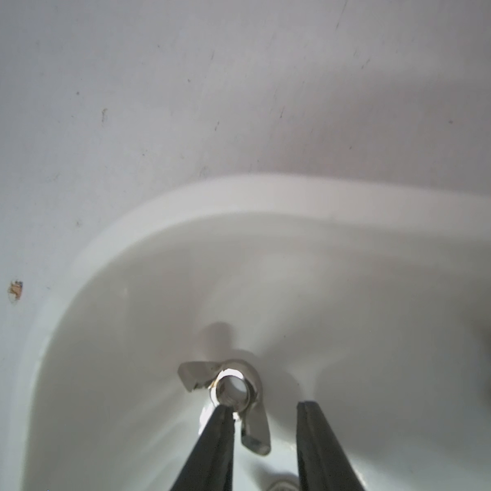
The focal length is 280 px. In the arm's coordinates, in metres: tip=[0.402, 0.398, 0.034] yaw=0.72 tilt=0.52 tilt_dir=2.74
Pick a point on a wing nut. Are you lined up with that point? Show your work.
Wing nut: pixel (232, 389)
Going straight down, the gripper lands at: (252, 400)
Error right in the image ~ -0.007 m
Error up in the image ~ 0.004 m
Image right, in the arm's axes = (cos(yaw), sin(yaw)) = (cos(0.72), sin(0.72)) = (0.752, 0.659)
Image up, in the arm's axes = (-sin(yaw), cos(yaw)) = (-0.659, 0.752)
Move = error right * image right + error up * image up = -0.007 * (0.752, 0.659) + 0.004 * (-0.659, 0.752) = (-0.008, -0.002) m
New position = tip + move = (0.402, 0.398) + (-0.008, -0.002) = (0.394, 0.396) m
Length of the move = sqrt((-0.008)**2 + (-0.002)**2) = 0.008 m
Lined up (within 0.02 m)? 0.008 < 0.02, so yes
